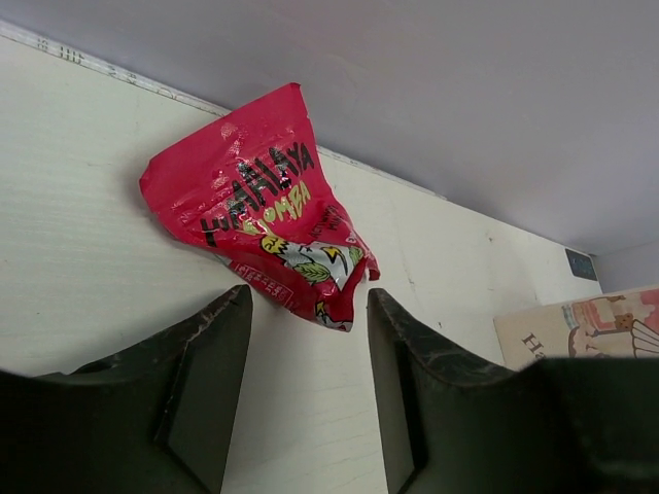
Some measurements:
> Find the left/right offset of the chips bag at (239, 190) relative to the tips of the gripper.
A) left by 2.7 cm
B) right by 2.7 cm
A
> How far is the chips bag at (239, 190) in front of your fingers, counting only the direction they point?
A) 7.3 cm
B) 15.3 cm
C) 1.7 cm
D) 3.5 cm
D
